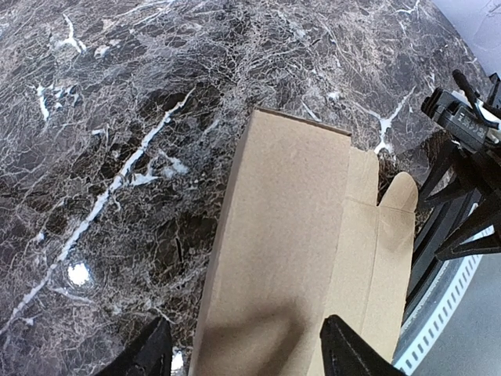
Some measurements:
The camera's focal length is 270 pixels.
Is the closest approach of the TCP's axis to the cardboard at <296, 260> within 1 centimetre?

no

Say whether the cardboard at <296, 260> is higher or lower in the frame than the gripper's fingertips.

higher

